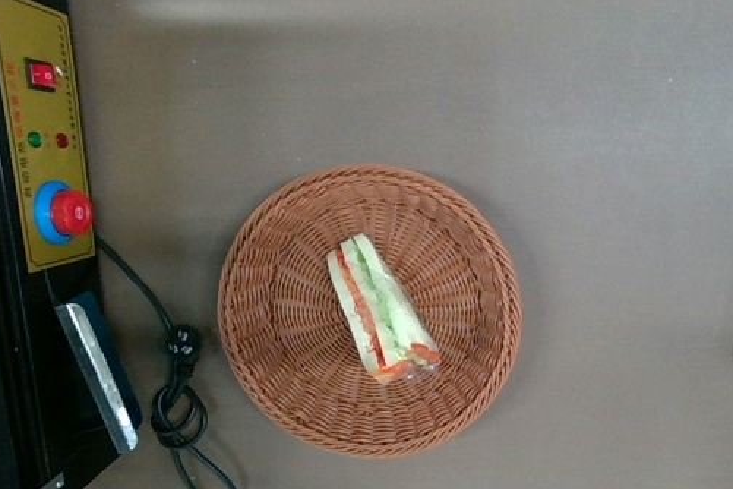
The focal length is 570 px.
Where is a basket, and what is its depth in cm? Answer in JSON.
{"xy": [290, 349], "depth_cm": 60.2}
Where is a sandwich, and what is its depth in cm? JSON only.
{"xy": [397, 349], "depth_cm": 48.2}
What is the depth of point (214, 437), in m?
0.64
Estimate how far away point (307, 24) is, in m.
0.54
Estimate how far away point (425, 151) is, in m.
0.56
